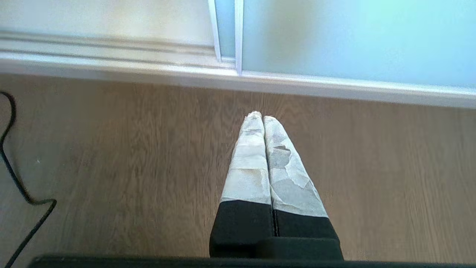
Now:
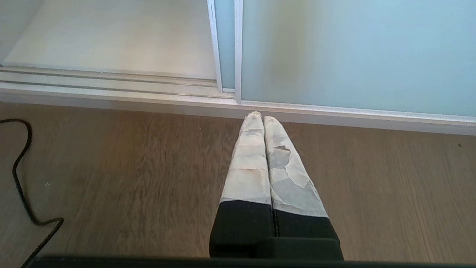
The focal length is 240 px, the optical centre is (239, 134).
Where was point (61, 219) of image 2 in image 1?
[53, 201]
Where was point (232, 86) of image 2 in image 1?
[232, 55]
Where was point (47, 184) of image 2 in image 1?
[37, 161]
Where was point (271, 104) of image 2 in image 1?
[276, 74]
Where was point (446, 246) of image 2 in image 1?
[450, 226]
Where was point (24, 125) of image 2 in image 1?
[6, 97]
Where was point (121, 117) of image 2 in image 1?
[111, 89]
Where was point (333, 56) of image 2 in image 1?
[349, 21]
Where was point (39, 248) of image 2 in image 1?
[36, 226]
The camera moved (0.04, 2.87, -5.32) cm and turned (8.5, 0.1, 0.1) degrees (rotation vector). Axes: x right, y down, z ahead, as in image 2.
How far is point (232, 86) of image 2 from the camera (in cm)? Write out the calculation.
In image 1: (232, 55)
Lens distortion: small
Without the rotation = (232, 55) rotated by (-8.5, -0.1, -0.1) degrees = (232, 93)
Disparity in y = 93 − 86 = 7 px, too small to triangulate
Depth ≈ 73.2 cm
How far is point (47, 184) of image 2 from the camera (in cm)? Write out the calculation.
In image 1: (37, 161)
Lens distortion: small
Without the rotation = (37, 161) rotated by (-8.5, -0.1, -0.1) degrees = (31, 198)
Disparity in x = 31 − 47 = -16 px
Pixels from centre = 31 − 239 = -208 px
Depth = (focal length × move right − pixels from centre × move ahead) ÷ disparity = (240 × 0.04 − (-208) × (-5.32)) ÷ (-16) = (9.6 − 1106.56) ÷ (-16) = -1096.96 ÷ (-16) = 68.6 cm
